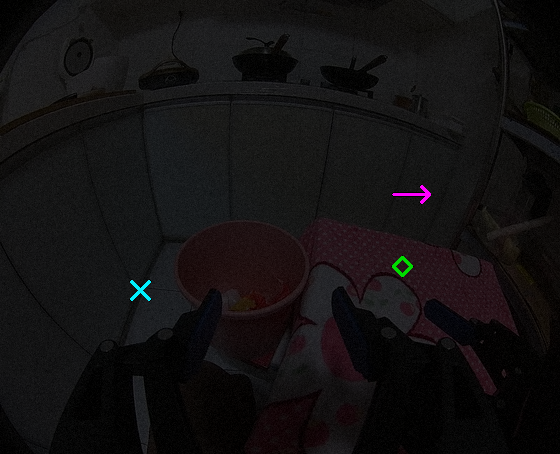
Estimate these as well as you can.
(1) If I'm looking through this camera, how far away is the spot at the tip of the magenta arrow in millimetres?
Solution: 959
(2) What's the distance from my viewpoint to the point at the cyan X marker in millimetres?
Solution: 796
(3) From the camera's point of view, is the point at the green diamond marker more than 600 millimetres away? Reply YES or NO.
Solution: NO
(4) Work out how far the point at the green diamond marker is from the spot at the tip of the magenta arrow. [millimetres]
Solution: 883
